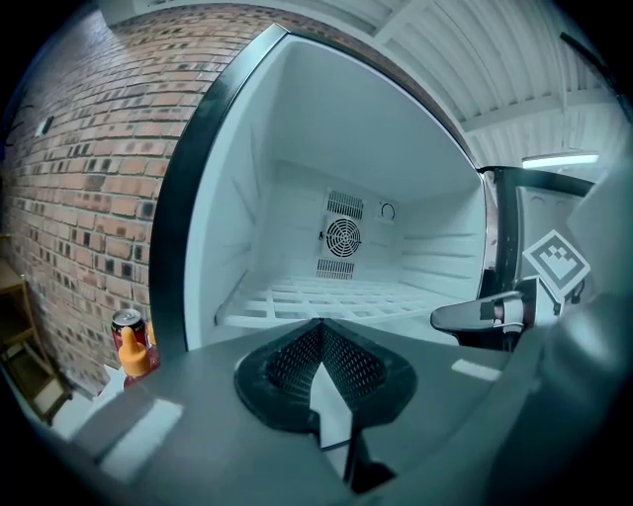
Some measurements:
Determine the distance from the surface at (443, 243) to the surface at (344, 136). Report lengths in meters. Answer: Approx. 0.280 meters.
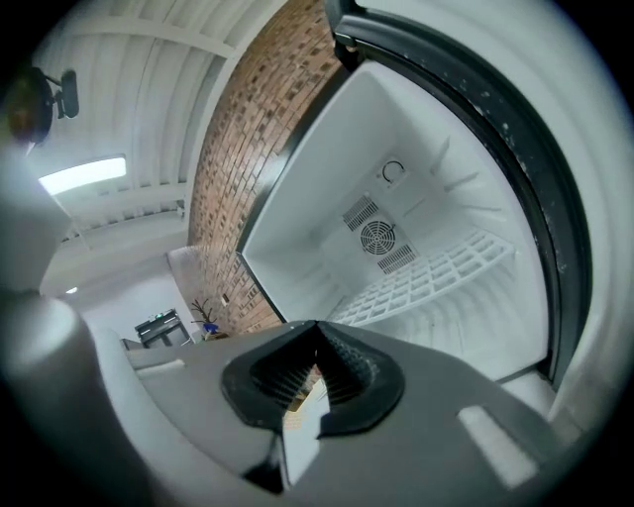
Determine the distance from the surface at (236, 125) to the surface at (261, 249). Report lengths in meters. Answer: Approx. 0.884 meters.
